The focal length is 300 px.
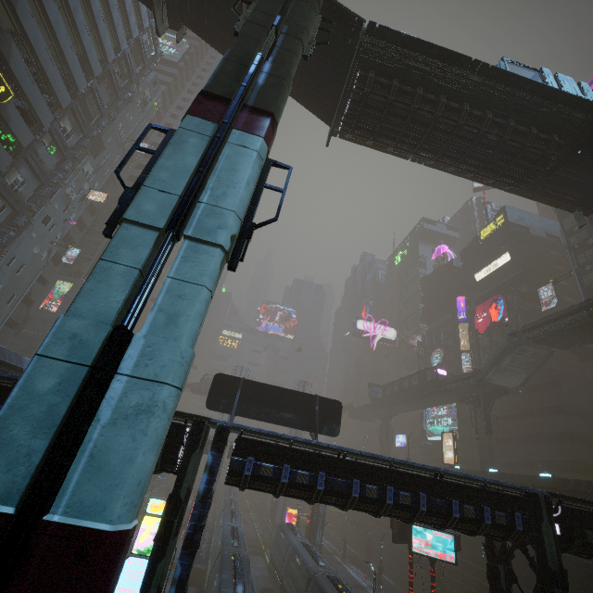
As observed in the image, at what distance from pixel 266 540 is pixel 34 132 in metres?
62.9

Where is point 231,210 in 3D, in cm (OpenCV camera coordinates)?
(-136, -179, 618)

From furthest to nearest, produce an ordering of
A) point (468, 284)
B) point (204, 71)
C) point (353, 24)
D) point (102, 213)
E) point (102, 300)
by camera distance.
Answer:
point (204, 71)
point (468, 284)
point (102, 213)
point (353, 24)
point (102, 300)

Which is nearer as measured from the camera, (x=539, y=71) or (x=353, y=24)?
(x=353, y=24)

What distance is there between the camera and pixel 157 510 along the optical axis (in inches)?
460

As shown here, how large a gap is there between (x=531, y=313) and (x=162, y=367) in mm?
52570

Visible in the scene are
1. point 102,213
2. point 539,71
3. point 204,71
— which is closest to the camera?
point 539,71

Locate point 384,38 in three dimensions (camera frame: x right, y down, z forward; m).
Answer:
(4.30, -12.66, 14.55)

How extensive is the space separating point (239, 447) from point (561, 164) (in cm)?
2168

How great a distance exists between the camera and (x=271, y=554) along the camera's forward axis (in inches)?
1314

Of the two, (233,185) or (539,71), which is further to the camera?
(539,71)

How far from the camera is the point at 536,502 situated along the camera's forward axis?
1206 centimetres

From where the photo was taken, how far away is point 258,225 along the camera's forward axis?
6582 millimetres

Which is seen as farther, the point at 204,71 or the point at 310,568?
the point at 204,71

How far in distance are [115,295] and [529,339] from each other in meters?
36.9

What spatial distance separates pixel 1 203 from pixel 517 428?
63.8 meters

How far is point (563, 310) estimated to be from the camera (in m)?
27.0

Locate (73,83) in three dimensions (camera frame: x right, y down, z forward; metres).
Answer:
(-21.78, -20.79, 28.98)

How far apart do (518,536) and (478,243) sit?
55.8m

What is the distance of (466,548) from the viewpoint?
29938 millimetres

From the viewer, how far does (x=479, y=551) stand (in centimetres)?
2844

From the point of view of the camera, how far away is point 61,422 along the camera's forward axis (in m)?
4.01

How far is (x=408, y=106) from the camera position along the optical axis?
1530 cm
